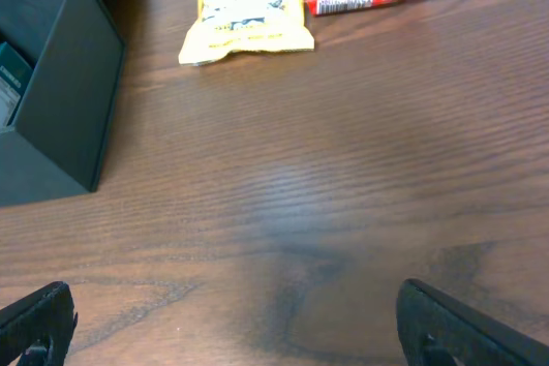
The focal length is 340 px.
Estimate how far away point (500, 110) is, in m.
0.206
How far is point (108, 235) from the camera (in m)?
0.231
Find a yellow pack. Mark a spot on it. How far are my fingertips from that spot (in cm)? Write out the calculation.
Where the fingertips would meet: at (228, 307), depth ≈ 9.5 cm
Yellow pack: at (240, 25), depth ≈ 27.6 cm
Forward = object depth − fingertip depth = 27.6 − 9.5 = 18.1 cm
Right of the fingertips ≈ 0.9 cm
Down from the fingertips ≈ -16.6 cm
Total distance = √(forward² + right² + down²) = √(18.1² + 0.9² + (-16.6)²) = 24.6 cm
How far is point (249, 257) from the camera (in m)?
0.199
